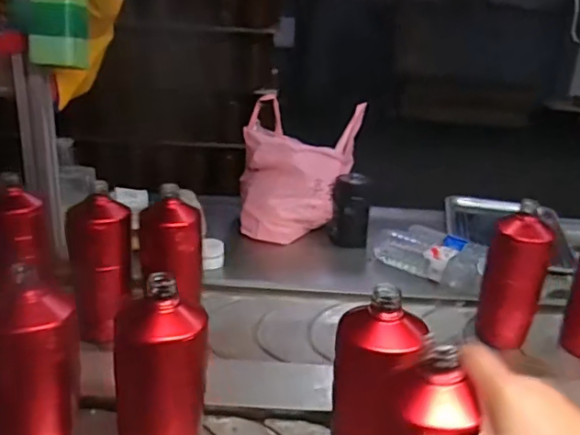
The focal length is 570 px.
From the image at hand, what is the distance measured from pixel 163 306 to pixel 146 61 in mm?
1597

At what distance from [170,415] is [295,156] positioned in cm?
69.9

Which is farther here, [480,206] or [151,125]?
[151,125]

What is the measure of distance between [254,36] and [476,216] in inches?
38.53

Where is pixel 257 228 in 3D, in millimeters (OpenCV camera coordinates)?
(-67, 23, 1176)

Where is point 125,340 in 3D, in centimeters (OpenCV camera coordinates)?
(-14.5, 10.7, 50.4)

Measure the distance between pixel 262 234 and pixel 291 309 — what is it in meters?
0.310

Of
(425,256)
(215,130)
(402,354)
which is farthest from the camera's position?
(215,130)

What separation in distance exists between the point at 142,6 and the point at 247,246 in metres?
1.077

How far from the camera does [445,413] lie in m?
0.370

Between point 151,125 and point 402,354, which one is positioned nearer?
point 402,354

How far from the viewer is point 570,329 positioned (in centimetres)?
82.6

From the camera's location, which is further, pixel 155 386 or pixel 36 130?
pixel 36 130

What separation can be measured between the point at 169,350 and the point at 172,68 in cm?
157.6

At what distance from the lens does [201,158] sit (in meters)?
1.988

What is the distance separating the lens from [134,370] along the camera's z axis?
0.504m

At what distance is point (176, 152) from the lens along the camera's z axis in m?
2.002

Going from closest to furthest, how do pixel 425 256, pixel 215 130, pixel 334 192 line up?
pixel 425 256 < pixel 334 192 < pixel 215 130

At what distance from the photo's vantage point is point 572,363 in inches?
31.87

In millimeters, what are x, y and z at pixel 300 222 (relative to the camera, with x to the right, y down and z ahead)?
(22, 10, 1179)

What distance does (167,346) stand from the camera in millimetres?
498

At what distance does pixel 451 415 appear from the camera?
1.204 feet

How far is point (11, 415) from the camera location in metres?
0.522
